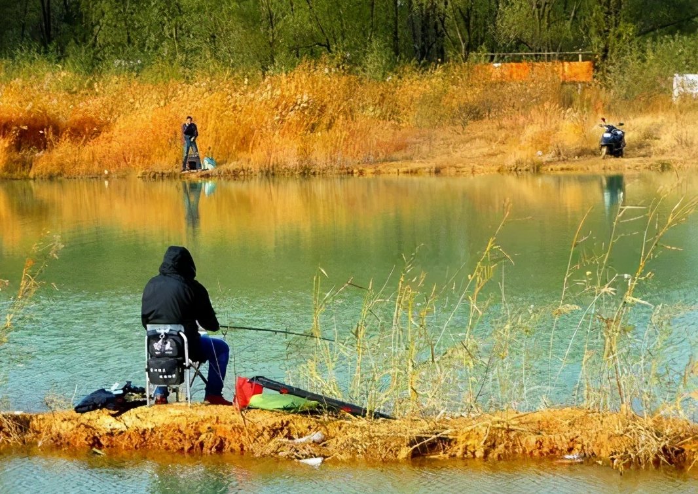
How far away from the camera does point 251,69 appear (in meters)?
63.5

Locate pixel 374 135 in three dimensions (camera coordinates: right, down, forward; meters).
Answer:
(0.62, -2.75, 54.09)

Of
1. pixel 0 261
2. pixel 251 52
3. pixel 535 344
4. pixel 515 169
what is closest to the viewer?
pixel 535 344

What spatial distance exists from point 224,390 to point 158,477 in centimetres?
275

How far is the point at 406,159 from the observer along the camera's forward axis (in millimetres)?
51969

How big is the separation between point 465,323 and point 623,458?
21.8ft

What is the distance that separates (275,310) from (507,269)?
4377 mm

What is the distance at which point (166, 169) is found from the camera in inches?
2030

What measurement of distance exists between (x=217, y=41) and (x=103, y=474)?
68379 mm

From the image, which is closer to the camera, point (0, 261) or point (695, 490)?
point (695, 490)

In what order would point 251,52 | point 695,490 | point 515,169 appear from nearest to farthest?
point 695,490, point 515,169, point 251,52

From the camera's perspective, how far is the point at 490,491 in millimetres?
11125

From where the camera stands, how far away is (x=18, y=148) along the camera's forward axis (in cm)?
5553

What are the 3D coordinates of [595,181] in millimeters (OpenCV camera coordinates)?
(4770, -1267, 42687)

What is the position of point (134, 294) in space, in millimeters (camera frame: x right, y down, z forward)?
(-2211, 493, 22750)

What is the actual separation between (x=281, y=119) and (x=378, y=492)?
42347 millimetres

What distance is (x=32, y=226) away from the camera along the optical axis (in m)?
35.2

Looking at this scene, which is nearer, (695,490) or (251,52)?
(695,490)

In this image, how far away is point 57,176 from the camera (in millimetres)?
53437

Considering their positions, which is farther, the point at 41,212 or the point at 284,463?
the point at 41,212

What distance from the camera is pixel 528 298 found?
20.7m

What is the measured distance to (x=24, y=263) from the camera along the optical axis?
91.5 ft

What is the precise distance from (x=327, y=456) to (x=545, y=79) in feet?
153
